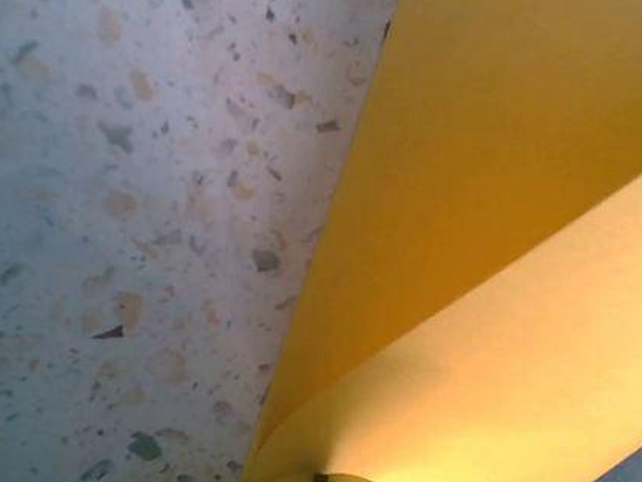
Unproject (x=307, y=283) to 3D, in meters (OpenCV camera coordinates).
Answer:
(-0.002, 0.006, 0.078)

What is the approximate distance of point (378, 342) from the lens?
8.0cm

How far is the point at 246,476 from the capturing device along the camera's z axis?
8.2 centimetres

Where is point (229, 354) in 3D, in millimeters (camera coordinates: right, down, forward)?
(-11, 14, 74)

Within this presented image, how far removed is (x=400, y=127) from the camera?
76mm

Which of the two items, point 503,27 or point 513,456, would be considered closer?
point 503,27

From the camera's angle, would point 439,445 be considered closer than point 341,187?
No

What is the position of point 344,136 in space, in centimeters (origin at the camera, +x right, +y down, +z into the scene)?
(0.3, -1.3, 7.5)

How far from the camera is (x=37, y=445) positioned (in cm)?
6.1

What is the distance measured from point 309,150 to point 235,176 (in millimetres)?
10

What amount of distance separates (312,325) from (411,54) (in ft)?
0.119

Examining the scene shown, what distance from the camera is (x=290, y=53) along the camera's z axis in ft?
0.221

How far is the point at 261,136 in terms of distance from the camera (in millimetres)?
68

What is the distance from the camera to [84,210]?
5.8 cm

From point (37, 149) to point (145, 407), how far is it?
0.103 feet

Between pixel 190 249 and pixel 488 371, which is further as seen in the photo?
pixel 488 371

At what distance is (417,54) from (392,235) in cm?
2.2

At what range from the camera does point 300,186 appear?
73 millimetres

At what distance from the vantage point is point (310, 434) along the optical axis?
8.4 centimetres

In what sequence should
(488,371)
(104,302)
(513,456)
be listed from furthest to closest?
(513,456)
(488,371)
(104,302)

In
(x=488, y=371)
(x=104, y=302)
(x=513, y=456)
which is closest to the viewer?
(x=104, y=302)

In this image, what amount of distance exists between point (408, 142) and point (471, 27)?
0.62 inches

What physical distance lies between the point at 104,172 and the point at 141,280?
12 mm
